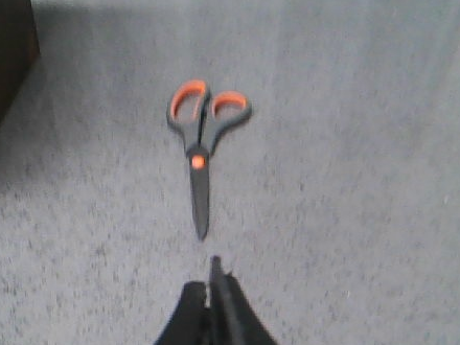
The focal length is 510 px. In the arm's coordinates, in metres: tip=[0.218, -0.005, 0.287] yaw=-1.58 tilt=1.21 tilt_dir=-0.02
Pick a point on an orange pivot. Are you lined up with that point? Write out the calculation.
Orange pivot: at (199, 161)
Where the gripper would land if lowered vertically: below the image
Offset right in the image ≈ -0.007 m
Offset up in the image ≈ 0.262 m
Image right, in the arm's axes = (cos(yaw), sin(yaw)) = (cos(-1.58), sin(-1.58)) = (-0.009, -1.000)
Image up, in the arm's axes = (-sin(yaw), cos(yaw)) = (1.000, -0.009)
Move = offset right · image right + offset up · image up = -0.007 · (-0.009, -1.000) + 0.262 · (1.000, -0.009) = (0.262, 0.005) m
Goal = tip + move = (0.218, -0.005) + (0.262, 0.005) = (0.480, 0.000) m
Distance to move = √(0.262² + 0.005²) = 0.262 m
Lined up (within 0.02 m)? 0.262 ≥ 0.02, so no
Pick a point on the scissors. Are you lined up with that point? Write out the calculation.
Scissors: at (201, 130)
Where the gripper would land if lowered vertically: below the image
Offset right in the image ≈ -0.005 m
Offset up in the image ≈ 0.307 m
Image right, in the arm's axes = (cos(yaw), sin(yaw)) = (cos(-1.58), sin(-1.58)) = (-0.009, -1.000)
Image up, in the arm's axes = (-sin(yaw), cos(yaw)) = (1.000, -0.009)
Move = offset right · image right + offset up · image up = -0.005 · (-0.009, -1.000) + 0.307 · (1.000, -0.009) = (0.307, 0.002) m
Goal = tip + move = (0.218, -0.005) + (0.307, 0.002) = (0.525, -0.003) m
Distance to move = √(0.307² + 0.002²) = 0.307 m
Lined up (within 0.02 m)? 0.307 ≥ 0.02, so no
